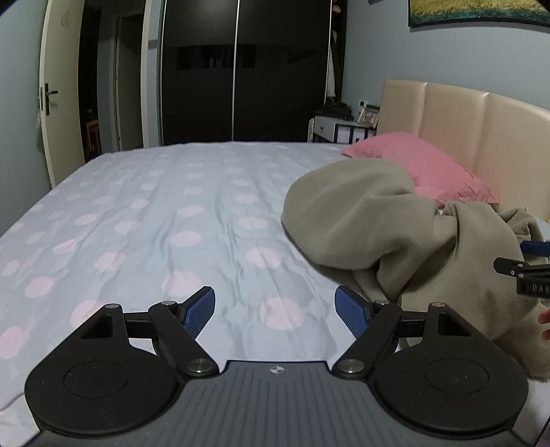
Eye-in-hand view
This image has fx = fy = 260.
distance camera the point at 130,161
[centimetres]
111.3
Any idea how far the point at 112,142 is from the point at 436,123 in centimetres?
363.1
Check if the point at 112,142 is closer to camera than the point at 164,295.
No.
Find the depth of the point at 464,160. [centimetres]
98.8
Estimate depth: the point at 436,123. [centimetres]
113.6
